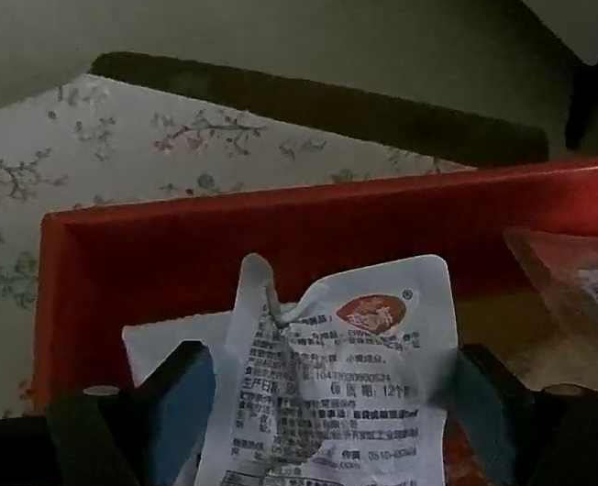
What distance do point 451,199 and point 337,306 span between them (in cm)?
9.9

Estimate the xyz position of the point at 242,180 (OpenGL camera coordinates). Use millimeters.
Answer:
(-29, 32, -346)

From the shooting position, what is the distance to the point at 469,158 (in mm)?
357

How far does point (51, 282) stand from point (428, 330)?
117mm

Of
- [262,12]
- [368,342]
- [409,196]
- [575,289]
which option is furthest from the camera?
[262,12]

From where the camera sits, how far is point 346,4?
83.4 cm

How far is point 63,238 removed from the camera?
216mm

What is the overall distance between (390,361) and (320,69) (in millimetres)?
654

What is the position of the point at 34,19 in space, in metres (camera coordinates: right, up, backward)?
(-0.346, 0.283, -0.810)

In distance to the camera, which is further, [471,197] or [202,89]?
[202,89]

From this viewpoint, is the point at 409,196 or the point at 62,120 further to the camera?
the point at 62,120

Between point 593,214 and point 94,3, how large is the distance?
757 mm

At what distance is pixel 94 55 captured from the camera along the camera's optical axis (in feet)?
2.54

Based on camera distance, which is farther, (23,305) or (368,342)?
(23,305)

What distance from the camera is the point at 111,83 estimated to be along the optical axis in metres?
0.38

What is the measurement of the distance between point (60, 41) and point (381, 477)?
776mm

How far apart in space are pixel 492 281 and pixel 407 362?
5.31 inches

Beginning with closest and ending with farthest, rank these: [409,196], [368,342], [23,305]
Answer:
[368,342] → [409,196] → [23,305]

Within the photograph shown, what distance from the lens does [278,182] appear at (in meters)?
0.34

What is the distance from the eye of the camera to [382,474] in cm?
14.3

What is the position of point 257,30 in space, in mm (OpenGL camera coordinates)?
(-52, 256, -803)

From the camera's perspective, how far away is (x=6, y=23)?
80.7cm

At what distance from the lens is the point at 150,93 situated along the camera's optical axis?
379 mm
